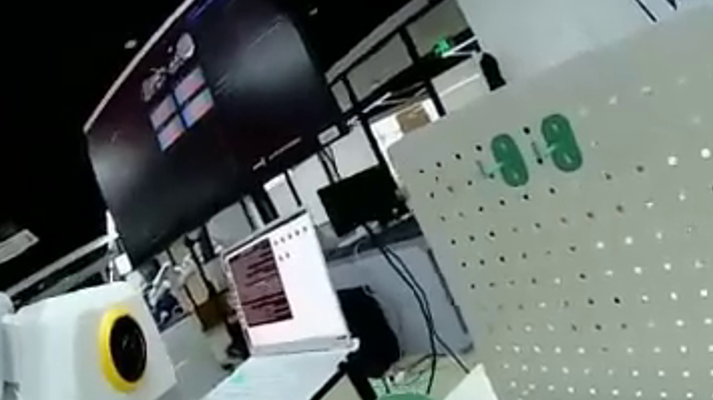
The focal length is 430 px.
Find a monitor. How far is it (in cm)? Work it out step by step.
Position in the image: (286, 300)
Edge pixels: (263, 229), (301, 348)
Span in pixels = √((301 − 263)² + (348 − 229)²) = 125 px
Real span ≈ 23.5 cm
Depth = focal length × real span / span in pixels = 430 × 23.5 / 125 = 80.8 cm
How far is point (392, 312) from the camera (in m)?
2.607
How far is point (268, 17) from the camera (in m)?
0.512
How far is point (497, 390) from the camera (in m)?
0.494
